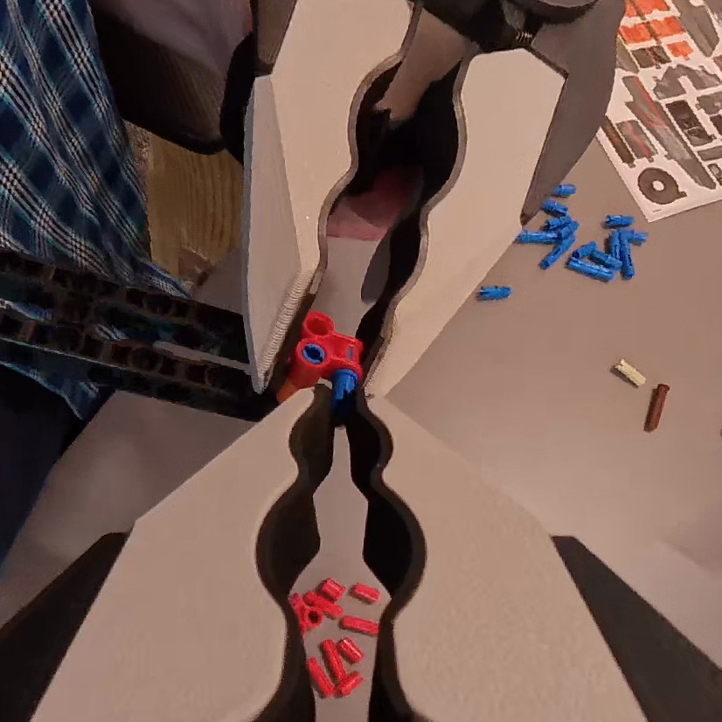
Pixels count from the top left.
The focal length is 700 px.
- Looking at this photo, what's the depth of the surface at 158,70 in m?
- 0.360 m
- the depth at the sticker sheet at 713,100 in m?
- 0.450 m
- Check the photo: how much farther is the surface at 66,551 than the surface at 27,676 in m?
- 0.184 m
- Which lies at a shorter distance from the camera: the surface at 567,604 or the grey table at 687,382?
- the surface at 567,604
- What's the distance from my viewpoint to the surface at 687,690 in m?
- 0.070 m
